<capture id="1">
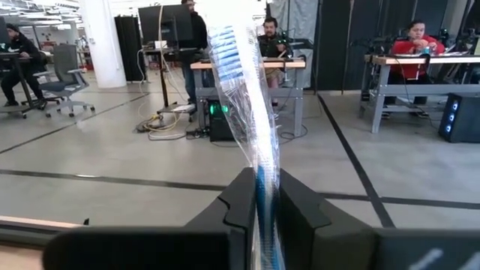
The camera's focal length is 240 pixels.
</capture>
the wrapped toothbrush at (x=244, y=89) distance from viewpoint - 10 cm.
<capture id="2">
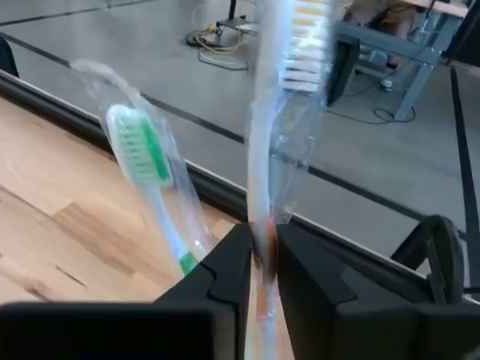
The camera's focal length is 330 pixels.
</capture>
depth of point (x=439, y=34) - 237 cm.
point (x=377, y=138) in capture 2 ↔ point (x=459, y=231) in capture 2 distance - 88 cm.
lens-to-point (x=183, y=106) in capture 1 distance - 365 cm.
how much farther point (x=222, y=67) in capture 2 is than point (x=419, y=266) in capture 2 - 258 cm.
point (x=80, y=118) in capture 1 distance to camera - 378 cm.
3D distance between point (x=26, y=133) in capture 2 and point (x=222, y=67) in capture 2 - 271 cm.
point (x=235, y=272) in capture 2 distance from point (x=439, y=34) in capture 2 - 292 cm.
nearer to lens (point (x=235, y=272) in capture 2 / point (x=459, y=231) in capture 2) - Point (x=235, y=272) in capture 2.
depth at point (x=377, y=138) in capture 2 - 240 cm.
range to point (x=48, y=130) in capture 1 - 332 cm.
